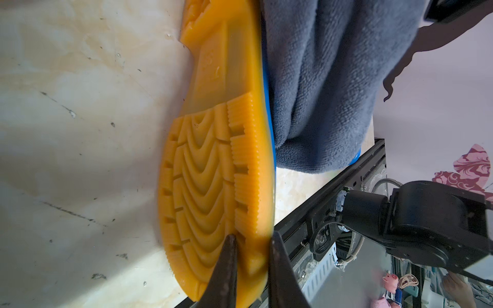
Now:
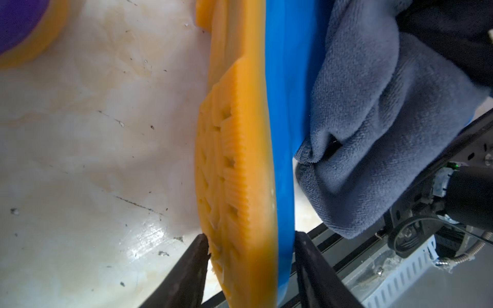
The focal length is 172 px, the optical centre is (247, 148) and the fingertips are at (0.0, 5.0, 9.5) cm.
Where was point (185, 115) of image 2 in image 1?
[153, 119]
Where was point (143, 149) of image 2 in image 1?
[96, 147]
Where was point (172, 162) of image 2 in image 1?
[130, 167]
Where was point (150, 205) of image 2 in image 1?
[91, 214]
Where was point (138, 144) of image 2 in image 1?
[90, 140]
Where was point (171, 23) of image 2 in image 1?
[153, 28]
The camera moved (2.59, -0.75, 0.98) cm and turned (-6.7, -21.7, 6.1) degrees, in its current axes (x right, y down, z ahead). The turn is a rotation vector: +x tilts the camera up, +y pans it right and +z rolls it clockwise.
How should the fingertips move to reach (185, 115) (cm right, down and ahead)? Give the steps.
In image 1: (153, 119)
Lens distortion: small
Without the rotation = (153, 119) rotated by (6.7, 21.7, -6.1) degrees = (222, 108)
Parallax in x = 222 − 185 = 37 px
Pixels from centre = 222 − 247 = -25 px
Depth = (focal length × move right − pixels from centre × move ahead) ÷ parallax = (172 × 2.59 − (-25) × 0.98) ÷ 37 = (445.48 − (-24.5)) ÷ 37 = 469.98 ÷ 37 = 12.7 cm
Right of the camera = (x − centre x) × depth ÷ focal length = (185 − 247) × 12.7 ÷ 172 = -4.6 cm
Down from the camera = (y − centre y) × depth ÷ focal length = (115 − 148) × 12.7 ÷ 172 = -2.4 cm
Offset = (right, down, depth) − fingertips = (-4.6, -2.4, 12.7) − (0.0, 5.0, 9.5) = (-4.6, -7.4, 3.2) cm
Between the fingers? no
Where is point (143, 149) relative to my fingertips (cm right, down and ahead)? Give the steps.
In image 1: (96, 147)
Lens distortion: small
Without the rotation = (96, 147) rotated by (6.7, 21.7, -6.1) degrees = (185, 139)
Parallax in x = 185 − 143 = 42 px
Pixels from centre = 185 − 247 = -62 px
Depth = (focal length × move right − pixels from centre × move ahead) ÷ parallax = (172 × 2.59 − (-62) × 0.98) ÷ 42 = (445.48 − (-60.76)) ÷ 42 = 506.24 ÷ 42 = 12.1 cm
Right of the camera = (x − centre x) × depth ÷ focal length = (143 − 247) × 12.1 ÷ 172 = -7.3 cm
Down from the camera = (y − centre y) × depth ÷ focal length = (149 − 148) × 12.1 ÷ 172 = 0.1 cm
Offset = (right, down, depth) − fingertips = (-7.3, 0.1, 12.1) − (0.0, 5.0, 9.5) = (-7.3, -4.9, 2.6) cm
Between the fingers? no
